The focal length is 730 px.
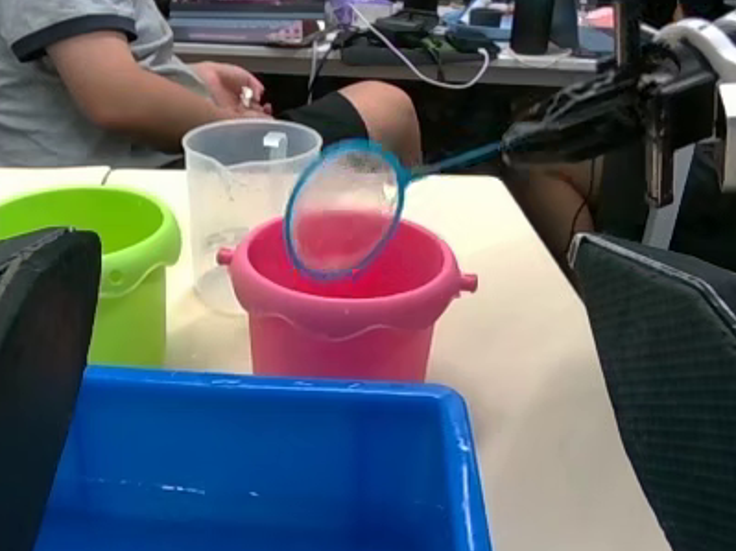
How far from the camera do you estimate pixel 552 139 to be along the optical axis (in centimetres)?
39.1

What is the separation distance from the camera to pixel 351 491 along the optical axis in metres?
0.304

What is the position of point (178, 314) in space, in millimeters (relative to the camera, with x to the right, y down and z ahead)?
(-131, 26, 488)

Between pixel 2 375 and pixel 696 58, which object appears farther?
pixel 696 58

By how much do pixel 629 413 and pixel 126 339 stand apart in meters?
0.330

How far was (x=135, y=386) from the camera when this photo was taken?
29.5cm

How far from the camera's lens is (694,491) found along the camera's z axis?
0.263 feet

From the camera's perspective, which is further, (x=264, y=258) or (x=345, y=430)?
(x=264, y=258)

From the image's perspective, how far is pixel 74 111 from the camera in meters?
0.936

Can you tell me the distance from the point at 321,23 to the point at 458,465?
132.9 centimetres

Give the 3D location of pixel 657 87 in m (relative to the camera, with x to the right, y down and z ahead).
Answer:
(0.137, -0.090, 0.346)

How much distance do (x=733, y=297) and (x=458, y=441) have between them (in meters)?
0.202

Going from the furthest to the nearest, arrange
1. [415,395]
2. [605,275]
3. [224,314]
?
[224,314], [415,395], [605,275]

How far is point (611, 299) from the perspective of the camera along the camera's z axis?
9.6 cm

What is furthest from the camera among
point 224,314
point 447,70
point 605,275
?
point 447,70

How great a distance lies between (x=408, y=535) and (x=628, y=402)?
23.6cm

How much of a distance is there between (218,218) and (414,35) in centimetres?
97.6

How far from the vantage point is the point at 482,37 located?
1320 millimetres

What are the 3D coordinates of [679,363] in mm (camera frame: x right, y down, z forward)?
(33, 9, 81)

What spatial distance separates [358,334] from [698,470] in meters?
0.263

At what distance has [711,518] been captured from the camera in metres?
0.078

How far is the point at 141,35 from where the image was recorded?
0.943 m

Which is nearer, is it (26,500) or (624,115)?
(26,500)
